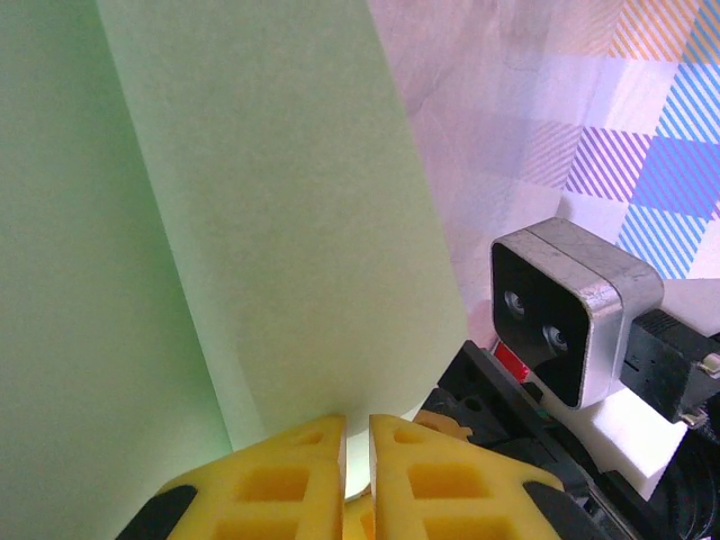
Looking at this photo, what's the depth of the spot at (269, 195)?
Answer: ~79 millimetres
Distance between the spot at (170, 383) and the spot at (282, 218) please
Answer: ~41 millimetres
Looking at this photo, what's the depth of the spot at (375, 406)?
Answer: ~105 millimetres
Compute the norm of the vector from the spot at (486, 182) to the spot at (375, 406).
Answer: ~171 millimetres
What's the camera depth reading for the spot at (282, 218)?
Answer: ~81 millimetres
